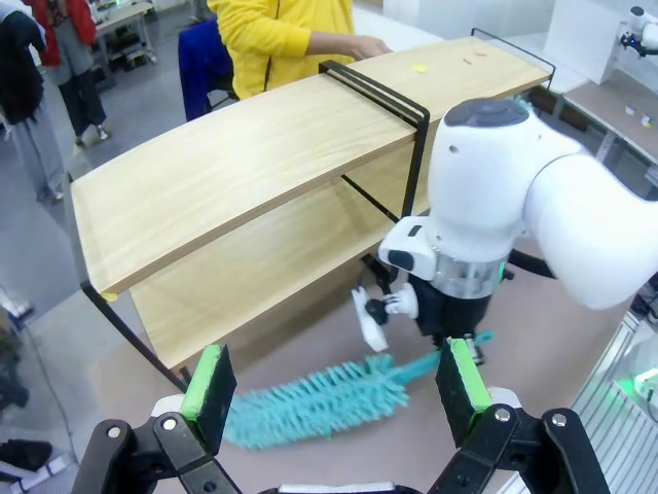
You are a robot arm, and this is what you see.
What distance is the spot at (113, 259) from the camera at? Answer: Estimated at 32.3 centimeters.
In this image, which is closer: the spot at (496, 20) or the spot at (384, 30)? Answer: Going with the spot at (384, 30).
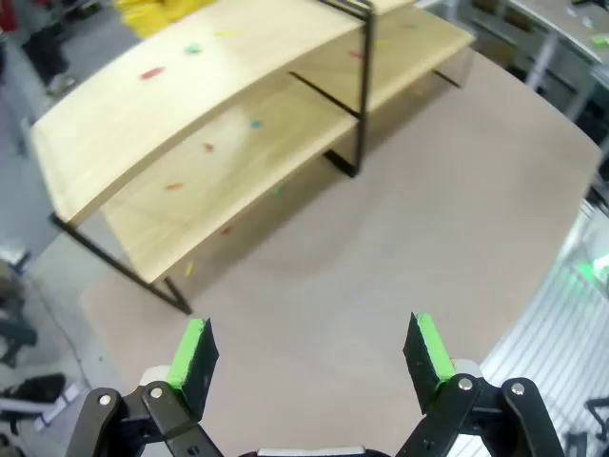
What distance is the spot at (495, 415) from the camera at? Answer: Estimated at 8.2 centimeters.
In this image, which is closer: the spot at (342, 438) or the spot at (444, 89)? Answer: Going with the spot at (342, 438).
